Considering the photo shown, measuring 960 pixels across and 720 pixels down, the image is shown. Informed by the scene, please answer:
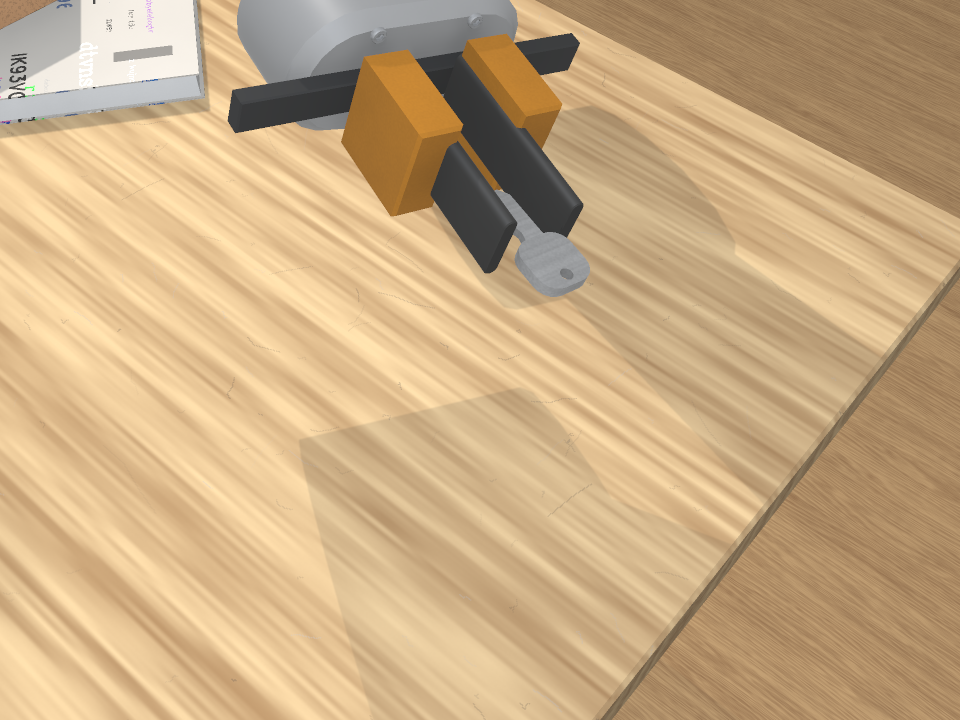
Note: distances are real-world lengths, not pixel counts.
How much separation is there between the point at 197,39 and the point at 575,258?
38.9 cm

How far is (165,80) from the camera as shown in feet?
1.886

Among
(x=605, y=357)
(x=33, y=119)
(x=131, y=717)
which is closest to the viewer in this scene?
(x=131, y=717)

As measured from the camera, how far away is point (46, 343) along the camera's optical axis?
1.606 feet

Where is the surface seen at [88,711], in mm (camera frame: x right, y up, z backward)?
(-140, -125, -392)

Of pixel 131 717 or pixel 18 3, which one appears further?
pixel 18 3

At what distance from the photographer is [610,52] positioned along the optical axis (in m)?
0.611

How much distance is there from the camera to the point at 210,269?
1.692ft

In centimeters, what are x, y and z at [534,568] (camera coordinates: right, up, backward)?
(2.1, -8.1, -42.6)

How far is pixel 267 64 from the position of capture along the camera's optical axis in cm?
32.2

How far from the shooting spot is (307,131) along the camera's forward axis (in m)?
0.572

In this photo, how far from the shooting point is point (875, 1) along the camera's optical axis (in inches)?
79.96

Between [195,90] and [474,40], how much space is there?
301 millimetres

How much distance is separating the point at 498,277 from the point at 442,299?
2.9 cm

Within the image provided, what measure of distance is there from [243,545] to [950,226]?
36.4 cm

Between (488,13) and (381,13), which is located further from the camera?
(488,13)

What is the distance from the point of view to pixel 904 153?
1.791m
